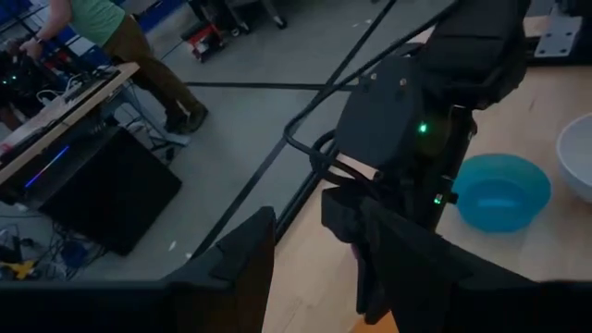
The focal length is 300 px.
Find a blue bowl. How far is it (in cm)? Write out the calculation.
Pixel: (502, 185)
Endpoints: (502, 154), (502, 231)
Apparent span = 231 - 154 = 77 px
Physical span ≈ 11.6 cm
Distance = focal length · physical span / apparent span = 300 · 11.6 / 77 = 45.2 cm
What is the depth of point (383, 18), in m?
2.508
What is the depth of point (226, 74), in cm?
307.9
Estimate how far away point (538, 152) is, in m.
0.468
